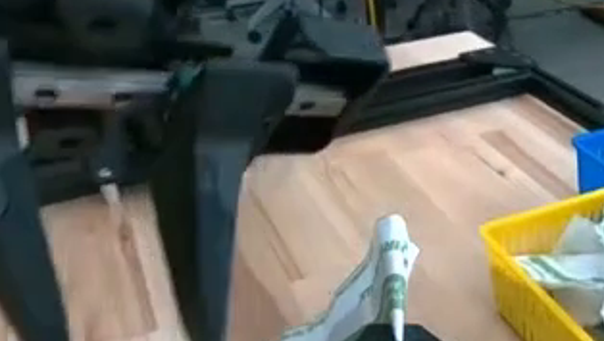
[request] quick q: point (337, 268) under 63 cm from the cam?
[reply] Yes
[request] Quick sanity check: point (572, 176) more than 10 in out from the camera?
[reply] Yes
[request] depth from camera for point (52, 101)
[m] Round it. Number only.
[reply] 0.18
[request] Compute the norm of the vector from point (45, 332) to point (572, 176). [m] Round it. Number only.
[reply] 0.46
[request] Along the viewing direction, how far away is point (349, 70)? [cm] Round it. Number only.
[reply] 20
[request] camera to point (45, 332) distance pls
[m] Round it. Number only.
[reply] 0.13
